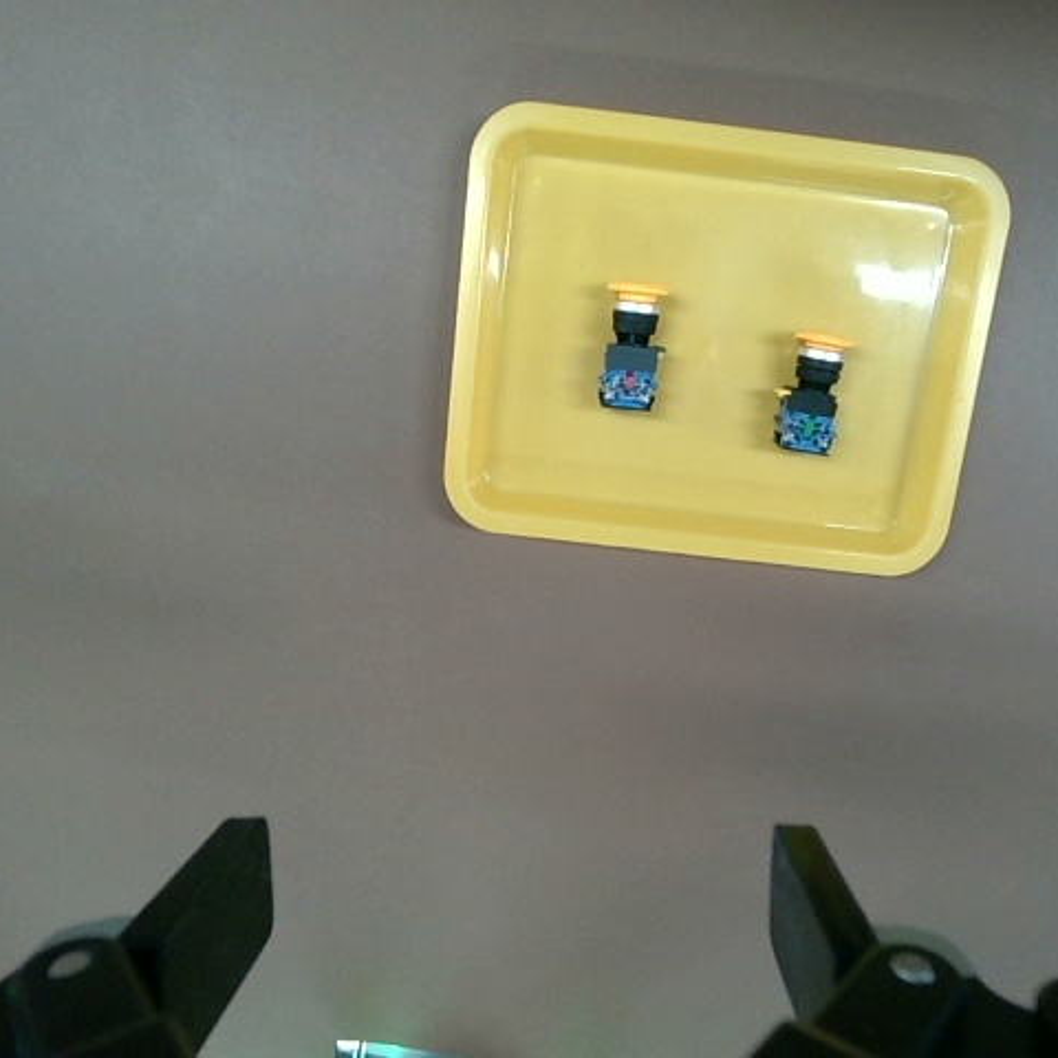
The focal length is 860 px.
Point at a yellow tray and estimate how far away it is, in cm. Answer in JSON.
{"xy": [772, 232], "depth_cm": 54.9}
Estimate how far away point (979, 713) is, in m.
0.613
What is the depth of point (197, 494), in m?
0.582
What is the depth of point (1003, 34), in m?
0.524
